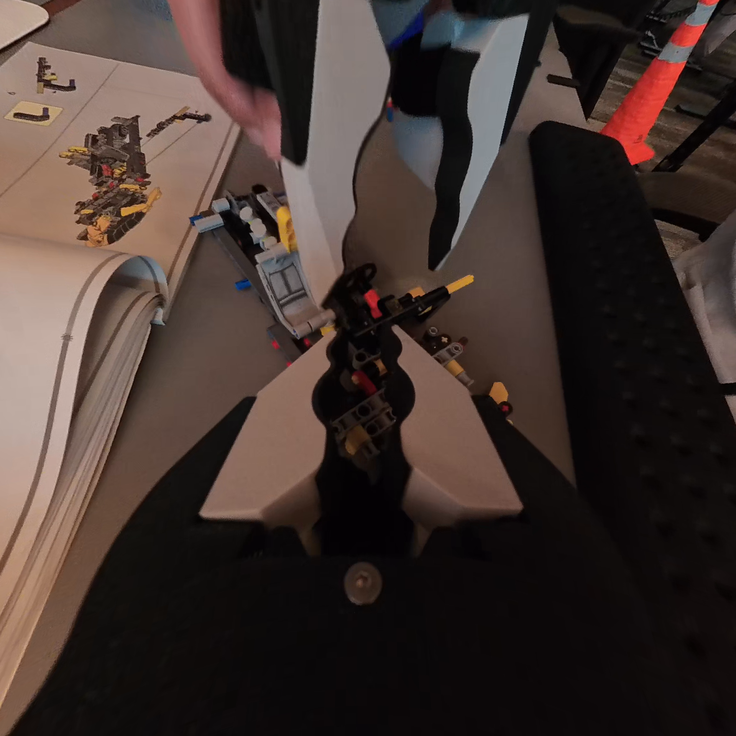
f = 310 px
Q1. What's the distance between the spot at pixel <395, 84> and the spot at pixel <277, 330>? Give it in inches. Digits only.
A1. 5.1

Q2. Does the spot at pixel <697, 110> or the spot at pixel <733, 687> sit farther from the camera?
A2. spot at pixel <697, 110>

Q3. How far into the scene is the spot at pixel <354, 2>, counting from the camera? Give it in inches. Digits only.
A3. 3.1

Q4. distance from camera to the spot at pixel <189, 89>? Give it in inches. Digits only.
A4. 11.1

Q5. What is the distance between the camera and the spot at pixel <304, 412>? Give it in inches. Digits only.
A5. 3.5

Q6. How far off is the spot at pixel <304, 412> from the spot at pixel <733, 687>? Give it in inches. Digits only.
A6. 8.0

